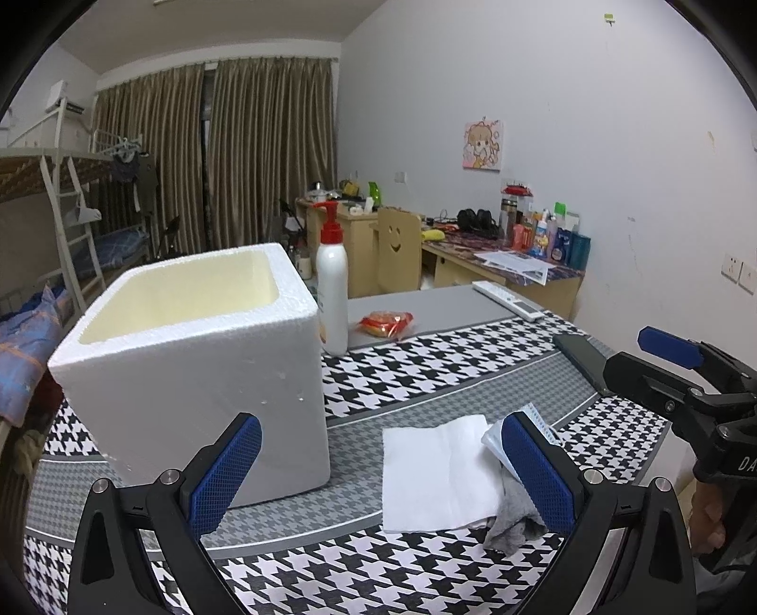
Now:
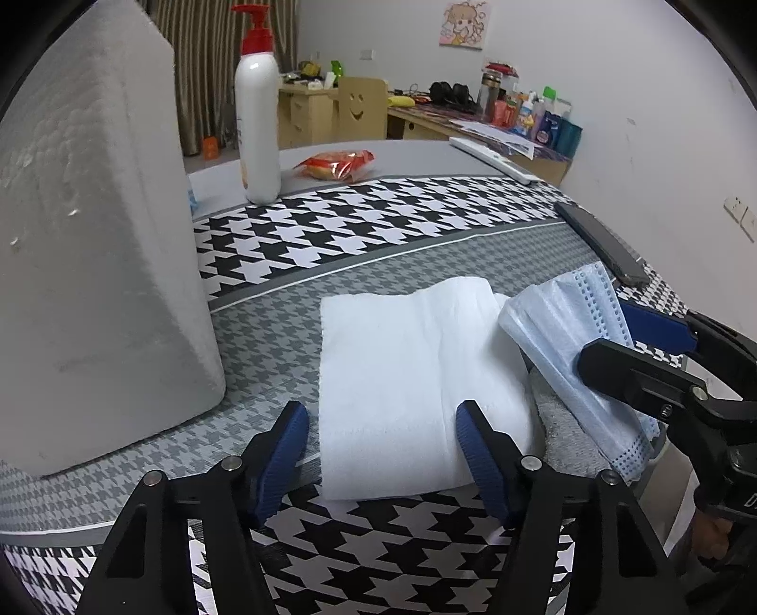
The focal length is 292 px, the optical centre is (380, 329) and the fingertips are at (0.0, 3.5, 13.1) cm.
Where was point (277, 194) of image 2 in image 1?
[346, 348]
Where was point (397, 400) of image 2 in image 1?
[425, 487]
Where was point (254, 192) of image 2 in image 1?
[330, 347]
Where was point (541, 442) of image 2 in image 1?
[501, 507]
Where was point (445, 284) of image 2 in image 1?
[456, 421]
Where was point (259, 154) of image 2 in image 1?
[335, 321]
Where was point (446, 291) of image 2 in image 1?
[456, 425]
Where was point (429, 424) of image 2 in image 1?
[441, 498]
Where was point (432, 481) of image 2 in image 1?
[442, 525]
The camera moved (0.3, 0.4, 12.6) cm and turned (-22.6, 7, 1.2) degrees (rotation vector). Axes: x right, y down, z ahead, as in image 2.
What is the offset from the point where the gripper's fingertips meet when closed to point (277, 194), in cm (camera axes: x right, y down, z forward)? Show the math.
Same point in image 1: (346, 348)
Lens distortion: too large to triangulate
Depth ≈ 24.7 cm
Right of the camera ≈ -9.9 cm
Down from the camera ≈ -13.0 cm
Offset = (right, down, depth) − fingertips = (-9.9, -13.0, 24.7) − (0.0, 3.5, 13.1) = (-9.9, -16.5, 11.6) cm
Is that point where the fingertips would close? no
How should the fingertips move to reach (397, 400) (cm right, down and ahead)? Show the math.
Same point in image 1: (425, 487)
Lens distortion: too large to triangulate
Depth ≈ 13.4 cm
Right of the camera = (x − centre x) × depth / focal length = (397 − 380) × 13.4 / 292 = 0.8 cm
Down from the camera = (y − centre y) × depth / focal length = (400 − 329) × 13.4 / 292 = 3.3 cm
Offset = (right, down, depth) − fingertips = (0.8, 3.3, 13.4) − (0.0, 3.5, 13.1) = (0.8, -0.2, 0.3) cm
Is that point where the fingertips would close? yes
